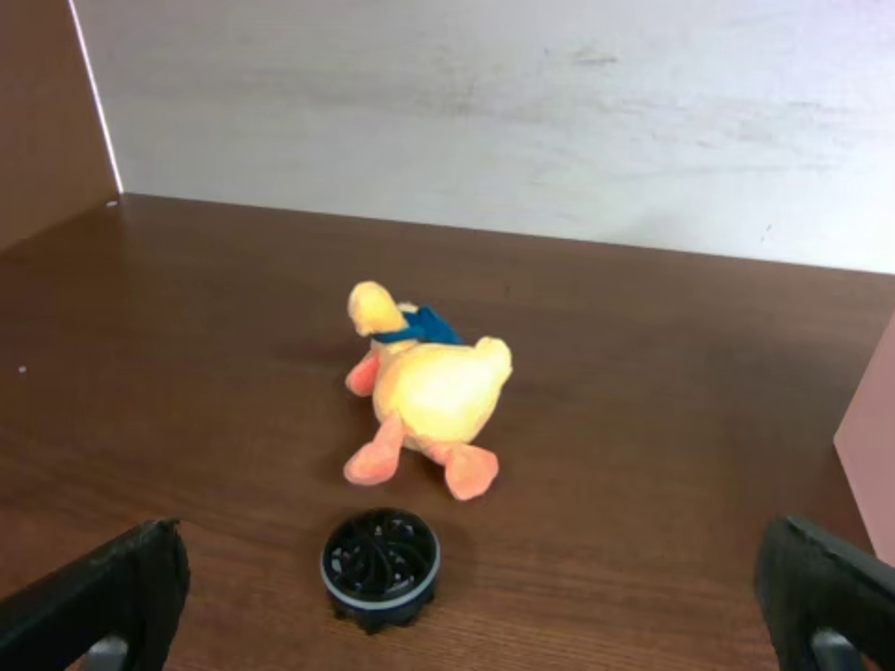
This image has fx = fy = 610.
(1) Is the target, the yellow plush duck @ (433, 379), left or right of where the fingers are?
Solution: left
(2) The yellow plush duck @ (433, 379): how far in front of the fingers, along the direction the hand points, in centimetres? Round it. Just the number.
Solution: 21
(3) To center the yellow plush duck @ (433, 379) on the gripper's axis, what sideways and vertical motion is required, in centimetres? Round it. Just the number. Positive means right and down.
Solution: [-2, 9]
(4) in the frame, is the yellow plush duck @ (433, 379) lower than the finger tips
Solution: no
